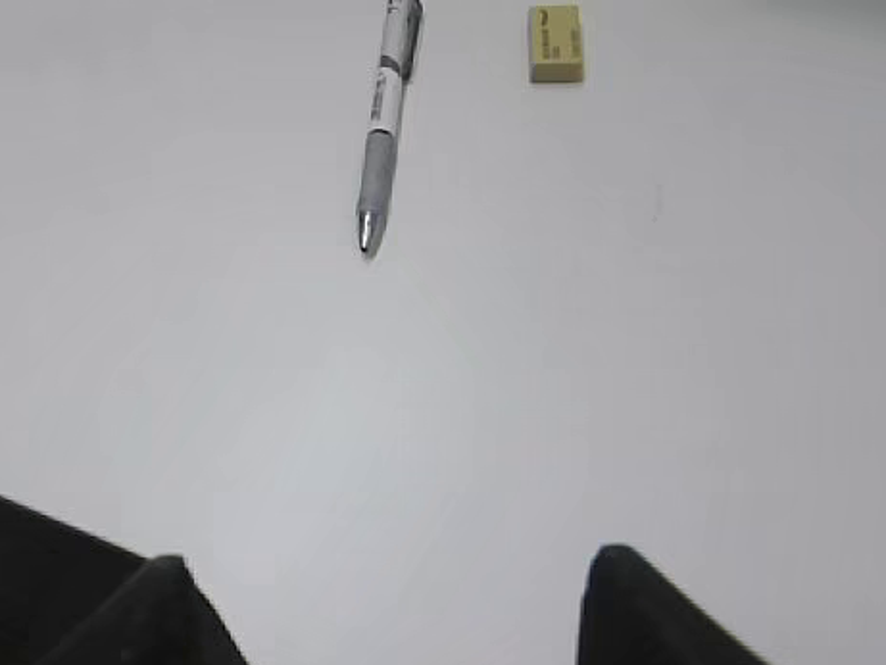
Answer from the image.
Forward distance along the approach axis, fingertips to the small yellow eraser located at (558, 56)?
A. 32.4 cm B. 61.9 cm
A.
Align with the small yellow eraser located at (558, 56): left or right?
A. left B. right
B.
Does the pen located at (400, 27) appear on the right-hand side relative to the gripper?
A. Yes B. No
A.
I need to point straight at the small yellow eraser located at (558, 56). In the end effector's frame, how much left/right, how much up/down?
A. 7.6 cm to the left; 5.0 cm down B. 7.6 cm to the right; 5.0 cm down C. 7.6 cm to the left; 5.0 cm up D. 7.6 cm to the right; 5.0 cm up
D.
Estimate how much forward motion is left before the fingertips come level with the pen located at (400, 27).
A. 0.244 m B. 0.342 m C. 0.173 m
B.
